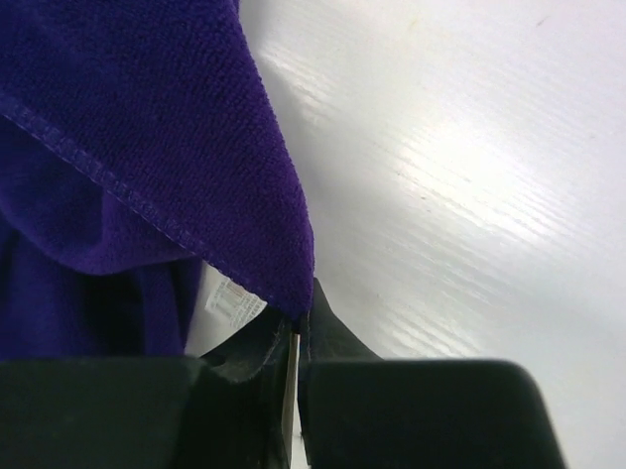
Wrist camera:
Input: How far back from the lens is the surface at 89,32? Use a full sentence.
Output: The estimated depth of the surface at 89,32 from the camera is 11.3 cm.
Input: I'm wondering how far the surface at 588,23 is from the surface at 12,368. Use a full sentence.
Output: distance from the surface at 12,368 to the surface at 588,23 is roughly 20.3 cm
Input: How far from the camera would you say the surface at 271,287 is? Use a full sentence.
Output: From the viewpoint of this photo, the surface at 271,287 is 11.9 cm away.
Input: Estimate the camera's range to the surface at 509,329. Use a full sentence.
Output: Relative to the camera, the surface at 509,329 sits at a depth of 17.6 cm.
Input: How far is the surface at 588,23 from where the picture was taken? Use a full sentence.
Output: Measured from the camera, the surface at 588,23 is 15.2 cm away.
